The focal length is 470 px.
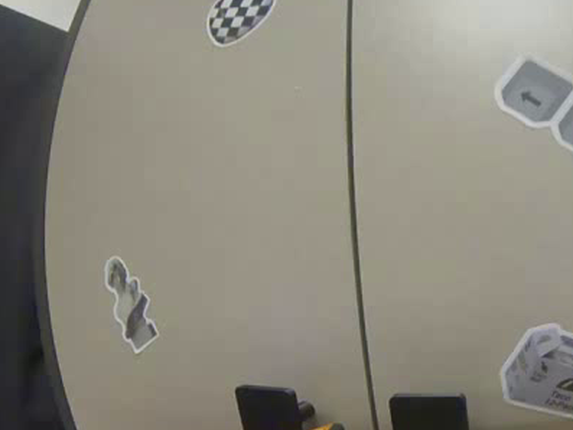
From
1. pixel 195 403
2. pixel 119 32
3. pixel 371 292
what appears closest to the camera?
pixel 371 292

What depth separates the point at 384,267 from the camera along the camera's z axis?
0.20 m

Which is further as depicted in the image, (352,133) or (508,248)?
(352,133)

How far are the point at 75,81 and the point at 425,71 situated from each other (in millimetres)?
289

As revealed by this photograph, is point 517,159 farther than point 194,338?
No

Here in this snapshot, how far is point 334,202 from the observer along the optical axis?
0.722ft

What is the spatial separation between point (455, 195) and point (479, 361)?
8.4 cm

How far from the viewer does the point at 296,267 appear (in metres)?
0.23

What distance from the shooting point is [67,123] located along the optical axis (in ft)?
1.13

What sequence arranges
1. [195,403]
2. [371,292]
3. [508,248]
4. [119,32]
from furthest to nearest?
1. [119,32]
2. [195,403]
3. [371,292]
4. [508,248]

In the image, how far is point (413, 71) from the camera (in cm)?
21.1

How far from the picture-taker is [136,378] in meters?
0.27

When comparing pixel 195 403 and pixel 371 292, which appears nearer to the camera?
pixel 371 292

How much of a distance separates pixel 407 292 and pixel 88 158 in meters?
0.25

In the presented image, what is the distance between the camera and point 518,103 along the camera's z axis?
0.18 metres

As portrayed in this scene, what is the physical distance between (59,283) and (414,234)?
264mm

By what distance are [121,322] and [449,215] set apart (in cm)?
21.2

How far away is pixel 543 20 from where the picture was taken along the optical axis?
18.4cm

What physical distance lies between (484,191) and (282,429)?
0.479 ft

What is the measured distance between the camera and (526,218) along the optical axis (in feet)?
0.58

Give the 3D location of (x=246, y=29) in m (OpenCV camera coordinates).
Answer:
(-0.033, -0.125, 0.266)

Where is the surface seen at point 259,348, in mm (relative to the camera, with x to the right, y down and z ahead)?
(-17, 75, 230)

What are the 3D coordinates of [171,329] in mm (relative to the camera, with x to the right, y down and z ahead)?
(-70, 71, 259)
